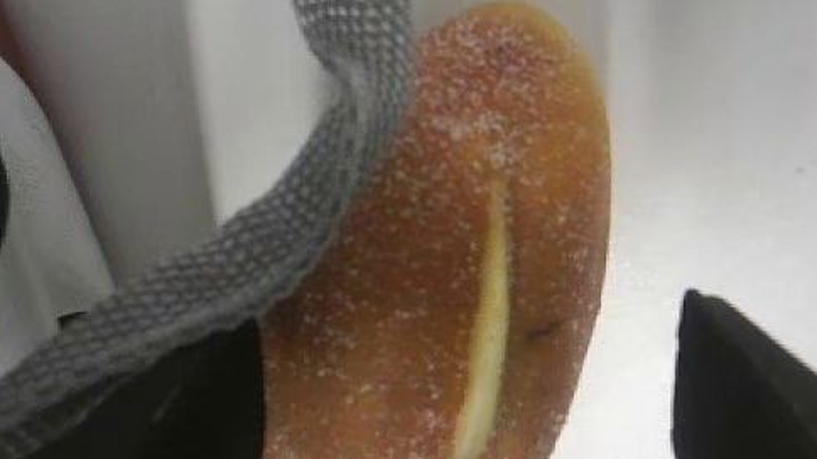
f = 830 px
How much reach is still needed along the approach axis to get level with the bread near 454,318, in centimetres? I'd say 0.9cm.
